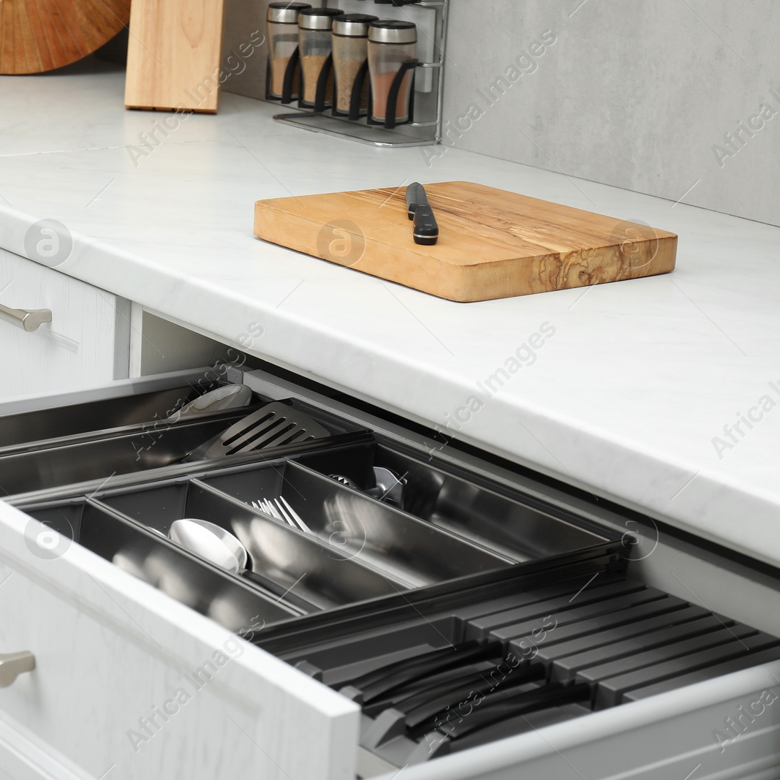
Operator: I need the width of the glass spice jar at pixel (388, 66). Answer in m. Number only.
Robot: 0.05
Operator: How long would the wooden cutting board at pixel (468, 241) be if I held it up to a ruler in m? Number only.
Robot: 0.35
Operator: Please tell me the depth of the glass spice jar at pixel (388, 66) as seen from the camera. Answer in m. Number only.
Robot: 2.13
